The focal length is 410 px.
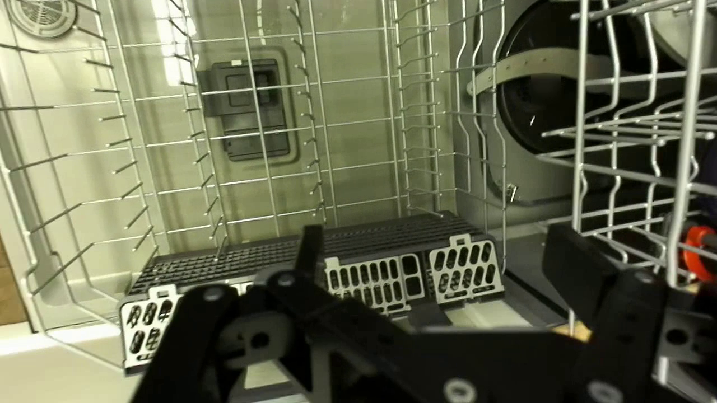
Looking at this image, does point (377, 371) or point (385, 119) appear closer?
point (377, 371)

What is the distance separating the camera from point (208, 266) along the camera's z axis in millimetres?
528

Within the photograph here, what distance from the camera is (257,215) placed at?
66.5cm

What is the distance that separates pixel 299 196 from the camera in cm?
67.2

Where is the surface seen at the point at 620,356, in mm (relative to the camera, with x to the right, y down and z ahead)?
(50, 30, 79)

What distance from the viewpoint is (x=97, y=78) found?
576mm

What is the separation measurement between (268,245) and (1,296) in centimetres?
58.5

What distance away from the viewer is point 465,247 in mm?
548

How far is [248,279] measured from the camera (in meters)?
0.478

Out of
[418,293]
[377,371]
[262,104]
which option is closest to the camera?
[377,371]

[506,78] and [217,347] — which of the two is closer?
[217,347]

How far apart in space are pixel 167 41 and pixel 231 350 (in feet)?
1.960

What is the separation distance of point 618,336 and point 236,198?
0.620 metres

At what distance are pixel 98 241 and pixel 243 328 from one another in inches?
25.00

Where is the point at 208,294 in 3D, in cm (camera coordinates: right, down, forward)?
(-3.9, 2.4, 10.5)

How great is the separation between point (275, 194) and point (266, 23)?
25.7cm

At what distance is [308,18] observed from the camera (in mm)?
613

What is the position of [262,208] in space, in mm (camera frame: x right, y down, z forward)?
(-159, 10, 664)

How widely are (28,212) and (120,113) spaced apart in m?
0.200

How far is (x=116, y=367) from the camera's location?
45.8cm

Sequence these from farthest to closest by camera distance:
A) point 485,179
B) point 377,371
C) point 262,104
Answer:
point 485,179, point 262,104, point 377,371

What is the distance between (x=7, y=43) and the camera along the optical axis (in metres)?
0.546

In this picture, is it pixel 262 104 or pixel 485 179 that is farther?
pixel 485 179
